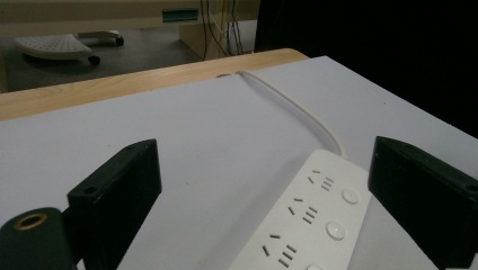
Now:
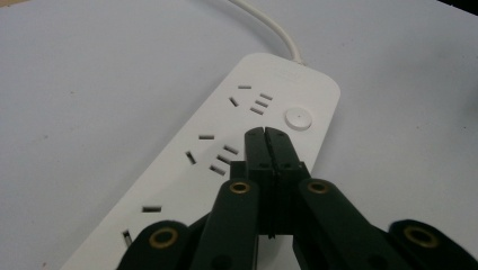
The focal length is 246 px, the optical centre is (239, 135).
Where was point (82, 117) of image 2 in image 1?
[207, 174]
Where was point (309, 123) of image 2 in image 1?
[357, 200]
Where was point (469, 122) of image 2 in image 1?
hidden
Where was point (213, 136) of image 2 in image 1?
[302, 200]
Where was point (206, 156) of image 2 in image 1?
[300, 211]
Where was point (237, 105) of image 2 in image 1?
[313, 182]
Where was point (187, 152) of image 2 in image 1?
[289, 207]
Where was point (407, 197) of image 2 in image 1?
[419, 259]
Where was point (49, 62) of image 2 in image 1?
[180, 133]
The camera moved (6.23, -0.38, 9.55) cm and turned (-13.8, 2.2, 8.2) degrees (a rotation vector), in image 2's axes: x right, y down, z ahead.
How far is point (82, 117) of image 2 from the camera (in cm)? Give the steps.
Same point in image 1: (207, 174)
Lens distortion: small
With the camera's turn undone = (207, 174) rotated by (13.8, -2.2, -8.2) degrees = (199, 119)
Disparity in x = 199 - 82 = 117 px
Pixels from centre = 199 - 239 = -40 px
Depth = (focal length · move right - pixels from centre · move ahead) / disparity = (246 · 6.23 - (-40) · 9.55) / 117 = (1532.58 - (-382)) / 117 = 1914.58 / 117 = 16.4 cm
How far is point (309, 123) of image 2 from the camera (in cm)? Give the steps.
Same point in image 1: (357, 200)
Lens distortion: small
With the camera's turn undone = (357, 200) rotated by (13.8, -2.2, -8.2) degrees = (346, 123)
Disparity in x = 346 - 309 = 37 px
Pixels from centre = 346 - 239 = 107 px
Depth = (focal length · move right - pixels from centre · move ahead) / disparity = (246 · 6.23 - 107 · 9.55) / 37 = (1532.58 - 1021.85) / 37 = 510.73 / 37 = 13.8 cm
